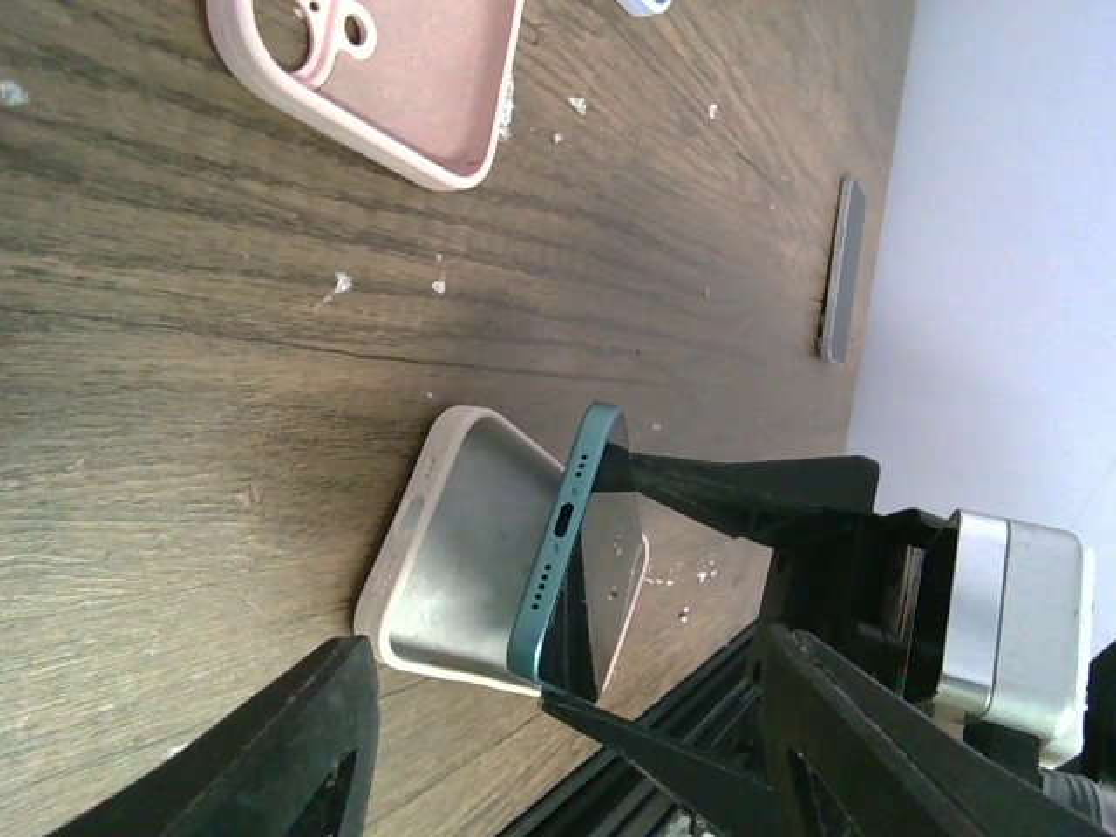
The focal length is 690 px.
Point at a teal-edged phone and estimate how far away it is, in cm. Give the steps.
Position in the image: (583, 585)
Endpoints: (549, 687), (627, 454)
Span in pixels = √((627 - 549)² + (687 - 454)²) = 246 px
True span ≈ 6.9 cm
Depth = focal length · true span / span in pixels = 690 · 6.9 / 246 = 19.4 cm
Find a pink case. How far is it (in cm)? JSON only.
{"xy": [405, 79], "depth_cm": 16.7}
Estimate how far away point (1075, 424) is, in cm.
66.2
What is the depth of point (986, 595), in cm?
14.0
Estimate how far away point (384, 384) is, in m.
0.18
